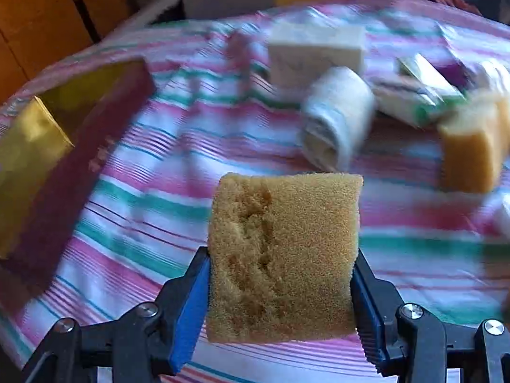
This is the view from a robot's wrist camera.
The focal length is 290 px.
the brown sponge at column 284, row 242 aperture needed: 55 mm
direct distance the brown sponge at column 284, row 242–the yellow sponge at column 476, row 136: 143 mm
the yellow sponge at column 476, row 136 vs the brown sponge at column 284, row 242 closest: the brown sponge
